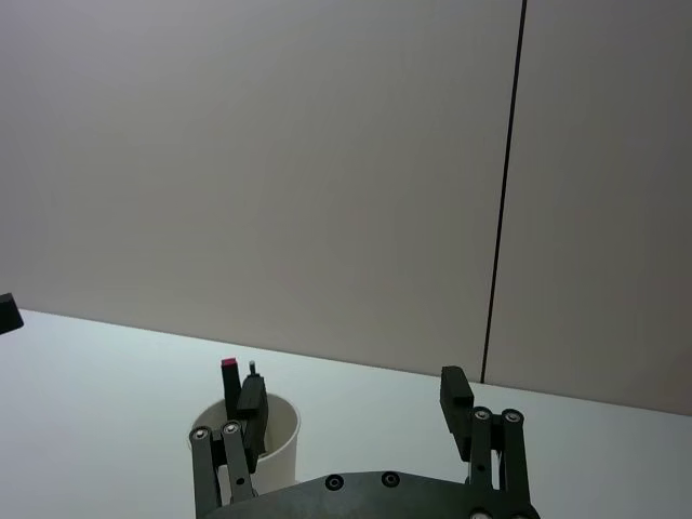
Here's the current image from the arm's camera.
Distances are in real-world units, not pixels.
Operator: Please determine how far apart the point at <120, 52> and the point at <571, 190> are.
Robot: 606 millimeters
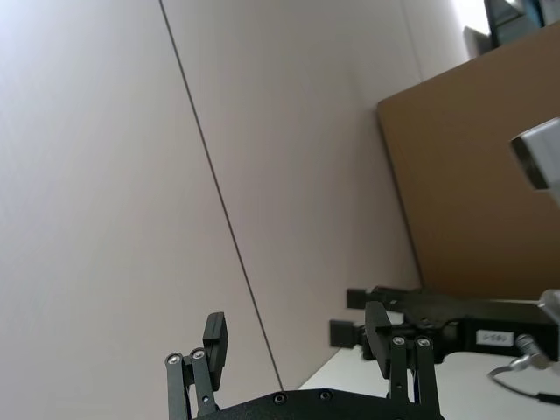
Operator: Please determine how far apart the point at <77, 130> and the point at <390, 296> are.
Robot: 431 millimeters
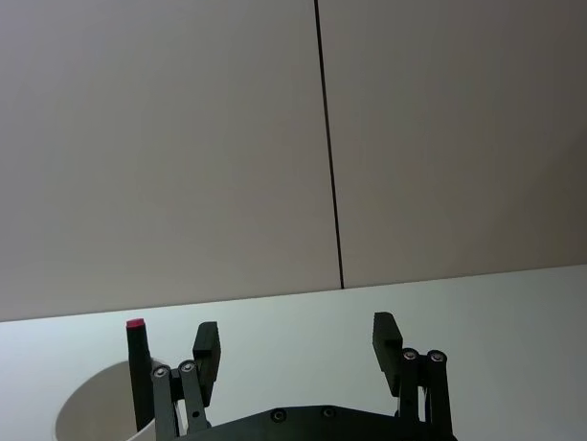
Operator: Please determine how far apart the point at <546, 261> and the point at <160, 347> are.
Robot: 558 millimeters
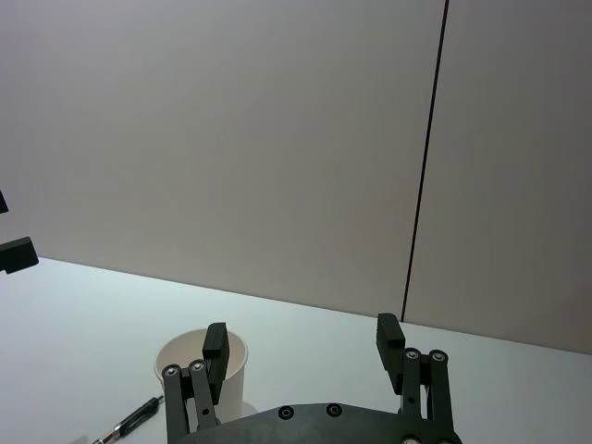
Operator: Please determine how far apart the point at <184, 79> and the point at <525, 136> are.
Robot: 495 millimeters
